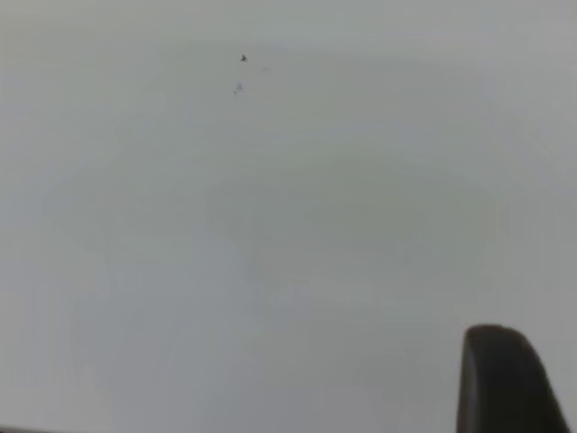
What depth would a depth sensor at the camera report for the spot at x=559, y=70? No need to be exact. Answer in a sentence. -> The depth is 54 centimetres.
How far back from the lens is the spot at x=393, y=323? No need to be exact. Tell me briefly. -> About 48 centimetres from the camera.
Depth check: is the spot at x=5, y=152 in front of the spot at x=519, y=427 from the camera's point of view? (Y/N) -> N
Depth of the spot at x=134, y=310 from the viewer? No need to be exact. Tell me briefly. -> Looks like 49 centimetres.
Is the gap between the camera and the spot at x=565, y=235 smaller than 70 centimetres? (Y/N) -> Y
camera to the spot at x=52, y=395 distance pls
No need to be exact. Answer in a sentence. -> That's 47 centimetres.
